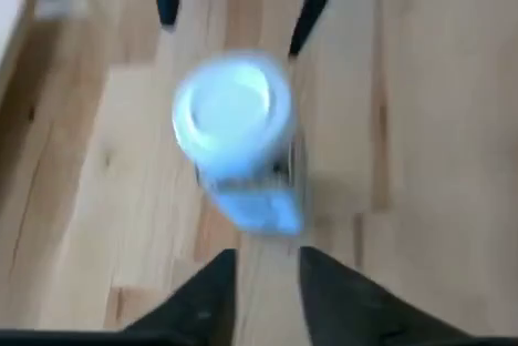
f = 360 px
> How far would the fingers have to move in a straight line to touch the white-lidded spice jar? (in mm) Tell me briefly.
Measured at the fingertips, my distance to the white-lidded spice jar is 51mm.
